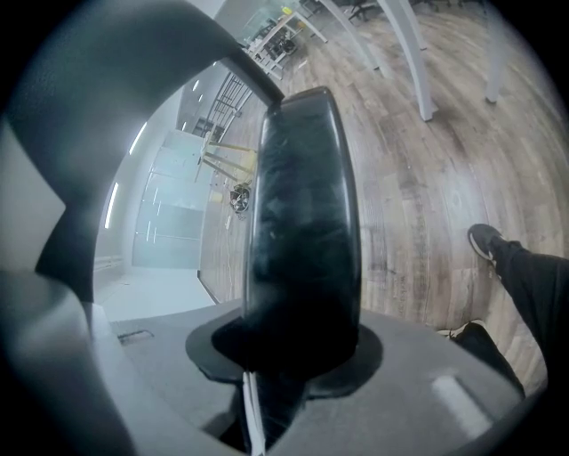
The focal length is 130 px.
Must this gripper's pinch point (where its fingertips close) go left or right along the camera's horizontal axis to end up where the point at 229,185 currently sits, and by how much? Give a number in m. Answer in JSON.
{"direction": "left", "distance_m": 1.119}

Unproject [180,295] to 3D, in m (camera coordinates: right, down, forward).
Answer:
(-2.130, 1.321, 2.099)

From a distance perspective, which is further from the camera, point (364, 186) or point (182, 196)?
point (182, 196)

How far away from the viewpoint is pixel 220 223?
8.434ft

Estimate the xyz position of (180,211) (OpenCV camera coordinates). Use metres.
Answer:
(-3.519, -0.590, 3.768)

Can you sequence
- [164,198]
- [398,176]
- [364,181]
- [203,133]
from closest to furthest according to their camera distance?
[398,176] → [364,181] → [164,198] → [203,133]

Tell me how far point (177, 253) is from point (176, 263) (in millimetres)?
316

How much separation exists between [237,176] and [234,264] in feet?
3.802

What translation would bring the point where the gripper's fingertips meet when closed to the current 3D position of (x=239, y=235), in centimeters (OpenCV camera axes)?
(-63.2, 3.4, 165.9)

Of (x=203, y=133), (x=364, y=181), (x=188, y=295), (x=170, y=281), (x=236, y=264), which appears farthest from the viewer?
(x=203, y=133)

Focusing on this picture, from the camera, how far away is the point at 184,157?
12.725 ft

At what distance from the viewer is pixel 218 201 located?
276.3 centimetres

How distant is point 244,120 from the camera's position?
110.54 inches

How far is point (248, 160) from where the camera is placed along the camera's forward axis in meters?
1.220

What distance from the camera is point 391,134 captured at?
535 mm

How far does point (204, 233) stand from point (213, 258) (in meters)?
1.910

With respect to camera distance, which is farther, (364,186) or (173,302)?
(173,302)

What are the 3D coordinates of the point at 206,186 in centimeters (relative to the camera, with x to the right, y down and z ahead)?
(-297.4, -158.9, 443.8)

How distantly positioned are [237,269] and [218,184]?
2.740 meters

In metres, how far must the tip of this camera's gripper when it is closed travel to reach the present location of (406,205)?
0.703

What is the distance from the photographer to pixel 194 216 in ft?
13.352

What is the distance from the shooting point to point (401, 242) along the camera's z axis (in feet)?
1.635

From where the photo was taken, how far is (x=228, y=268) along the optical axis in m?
1.945

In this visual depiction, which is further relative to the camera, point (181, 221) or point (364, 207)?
point (181, 221)

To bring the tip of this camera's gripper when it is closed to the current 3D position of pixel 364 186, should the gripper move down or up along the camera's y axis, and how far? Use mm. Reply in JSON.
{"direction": "up", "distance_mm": 287}

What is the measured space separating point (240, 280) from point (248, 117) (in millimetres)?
3477

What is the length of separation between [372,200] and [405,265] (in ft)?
1.174
